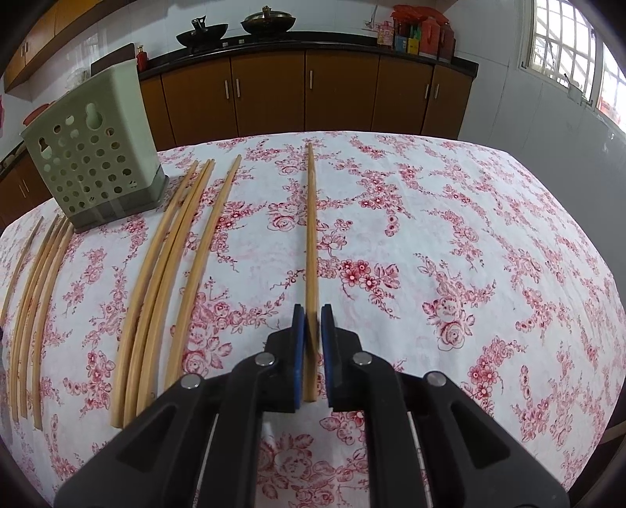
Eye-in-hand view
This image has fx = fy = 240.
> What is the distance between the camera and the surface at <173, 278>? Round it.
0.14 m.
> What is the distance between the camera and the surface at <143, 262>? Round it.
0.15 m.
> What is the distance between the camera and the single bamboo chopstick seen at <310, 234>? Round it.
0.17 m.
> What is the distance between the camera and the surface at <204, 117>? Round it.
1.06 m.
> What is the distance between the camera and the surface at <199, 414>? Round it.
0.06 m.
